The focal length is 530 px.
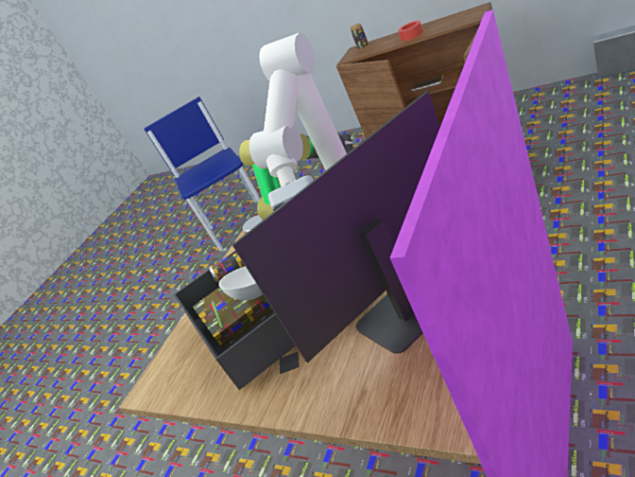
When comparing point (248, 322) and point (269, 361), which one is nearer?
point (269, 361)

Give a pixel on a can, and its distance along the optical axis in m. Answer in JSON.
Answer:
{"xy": [226, 267], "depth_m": 1.575}

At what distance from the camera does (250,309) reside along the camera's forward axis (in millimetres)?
1488

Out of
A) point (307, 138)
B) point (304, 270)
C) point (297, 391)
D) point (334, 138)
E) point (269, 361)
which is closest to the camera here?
point (304, 270)

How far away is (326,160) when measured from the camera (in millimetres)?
1511

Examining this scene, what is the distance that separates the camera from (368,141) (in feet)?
3.666

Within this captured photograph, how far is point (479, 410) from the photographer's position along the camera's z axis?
35.86 inches

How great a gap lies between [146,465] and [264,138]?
1.634m

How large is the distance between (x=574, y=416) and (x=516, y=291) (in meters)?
0.735

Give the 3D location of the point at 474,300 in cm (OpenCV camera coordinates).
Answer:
(27.5, 10.8, 94.6)

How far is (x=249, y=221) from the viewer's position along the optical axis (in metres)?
1.725

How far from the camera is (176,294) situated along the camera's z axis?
160.5 cm

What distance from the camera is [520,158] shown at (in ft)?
4.636

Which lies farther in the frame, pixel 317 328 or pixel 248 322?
pixel 248 322

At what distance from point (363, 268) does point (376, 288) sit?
0.070 meters

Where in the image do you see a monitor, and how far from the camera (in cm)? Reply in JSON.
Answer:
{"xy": [346, 240], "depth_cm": 114.8}

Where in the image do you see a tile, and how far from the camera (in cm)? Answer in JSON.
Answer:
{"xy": [289, 362], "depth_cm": 134.2}

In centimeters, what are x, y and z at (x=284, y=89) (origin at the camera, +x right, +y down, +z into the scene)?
(-8.4, -38.0, 135.9)

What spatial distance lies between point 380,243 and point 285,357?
41.3cm

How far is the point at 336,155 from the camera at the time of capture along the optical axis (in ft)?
4.928
